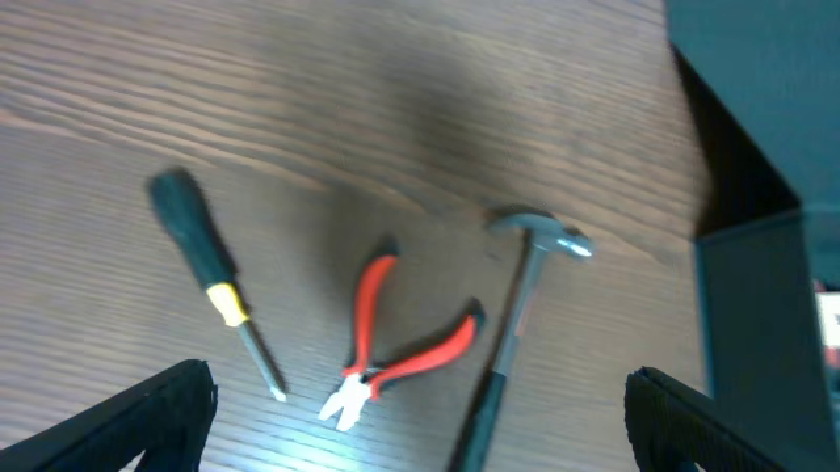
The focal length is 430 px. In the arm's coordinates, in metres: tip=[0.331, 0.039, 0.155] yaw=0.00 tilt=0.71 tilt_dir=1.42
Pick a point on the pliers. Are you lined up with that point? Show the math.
Pliers: at (365, 379)
Going straight down, the gripper lands at: (384, 359)
Gap right in the image ≈ -0.011 m
Gap up in the image ≈ -0.012 m
Image right, in the arm's axes = (cos(yaw), sin(yaw)) = (cos(0.00), sin(0.00)) = (1.000, 0.000)
Image up, in the arm's axes = (-sin(yaw), cos(yaw)) = (0.000, 1.000)
Move = gap right · image right + gap up · image up = -0.011 · (1.000, 0.000) + (-0.012) · (0.000, 1.000) = (-0.011, -0.012) m
Target = tip + move = (0.331, 0.039) + (-0.011, -0.012) = (0.320, 0.027) m
Length of the move = √((-0.011)² + (-0.012)²) = 0.016 m
Lined up (within 0.02 m)? 0.016 < 0.02, so yes
